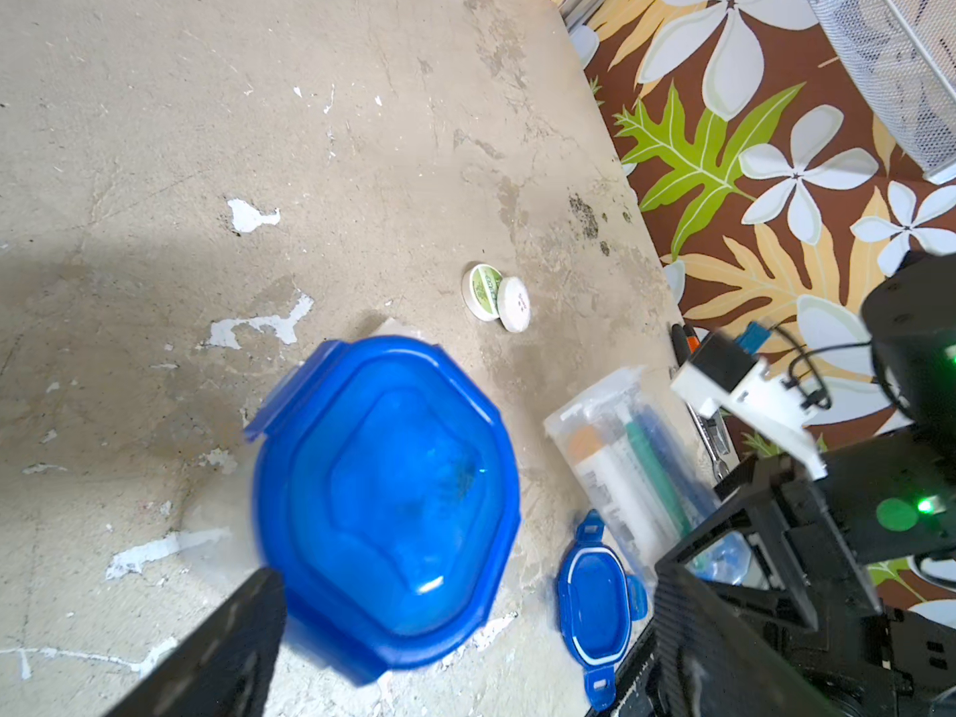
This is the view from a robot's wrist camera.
### Is my end effector aligned on the blue lid at column 389, row 489 inside 4 cm?
Yes

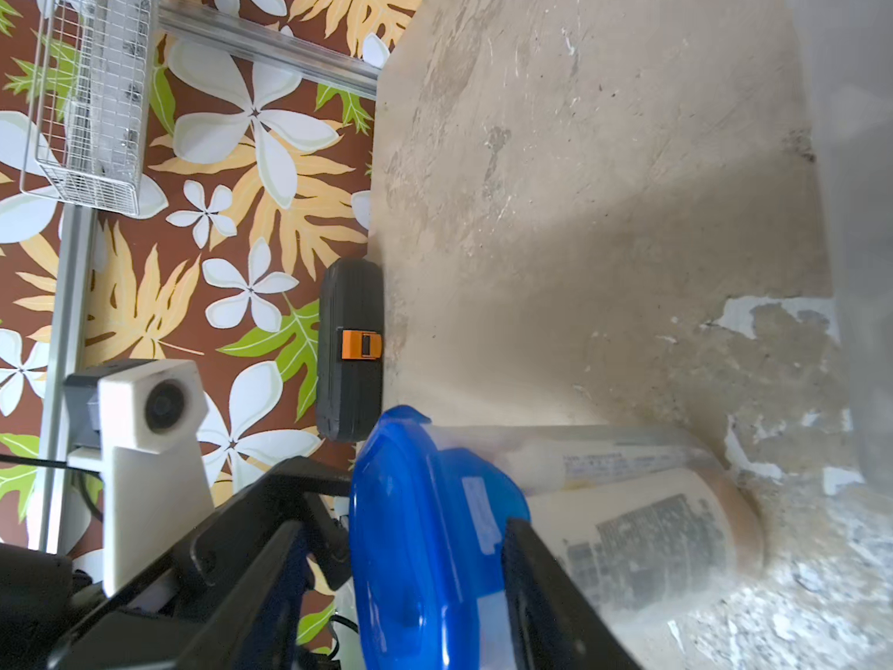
### Is my end effector aligned on the lid at column 435, row 503 inside 2 cm?
Yes

